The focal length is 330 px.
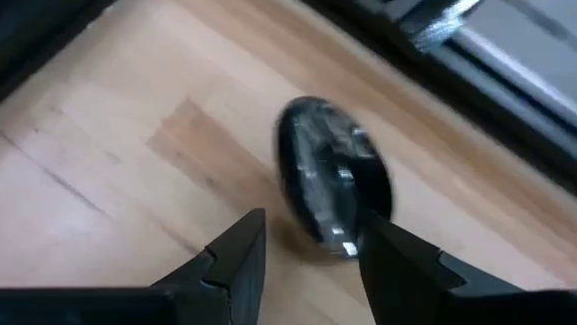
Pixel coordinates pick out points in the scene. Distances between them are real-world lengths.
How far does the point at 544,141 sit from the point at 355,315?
0.11m

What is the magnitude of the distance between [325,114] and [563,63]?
0.15m

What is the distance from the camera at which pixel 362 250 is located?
0.318 feet

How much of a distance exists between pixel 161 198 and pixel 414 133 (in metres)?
0.11

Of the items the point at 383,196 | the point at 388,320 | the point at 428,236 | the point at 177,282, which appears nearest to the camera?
the point at 177,282

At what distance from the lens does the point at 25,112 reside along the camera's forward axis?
0.399 ft

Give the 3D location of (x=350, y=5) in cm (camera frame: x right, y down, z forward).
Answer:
(2.7, -6.7, 14.1)

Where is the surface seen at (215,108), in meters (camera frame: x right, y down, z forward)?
(-0.030, -0.022, 0.134)

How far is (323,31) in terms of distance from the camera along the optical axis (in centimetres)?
15.0

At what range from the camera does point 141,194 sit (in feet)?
0.40

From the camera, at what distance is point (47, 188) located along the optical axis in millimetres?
117

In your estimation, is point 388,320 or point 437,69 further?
point 437,69

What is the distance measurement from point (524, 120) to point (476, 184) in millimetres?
32

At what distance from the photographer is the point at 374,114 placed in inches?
5.69

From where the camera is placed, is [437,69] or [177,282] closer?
[177,282]

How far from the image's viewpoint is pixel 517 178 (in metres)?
0.15

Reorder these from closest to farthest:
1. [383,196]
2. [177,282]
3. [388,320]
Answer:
[177,282] < [388,320] < [383,196]

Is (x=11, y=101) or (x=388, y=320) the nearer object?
(x=388, y=320)

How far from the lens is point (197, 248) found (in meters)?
0.12

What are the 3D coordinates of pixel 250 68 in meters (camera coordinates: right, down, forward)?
(-0.016, -0.040, 0.141)

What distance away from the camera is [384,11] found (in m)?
0.13

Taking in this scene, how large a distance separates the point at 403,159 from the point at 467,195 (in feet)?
0.11
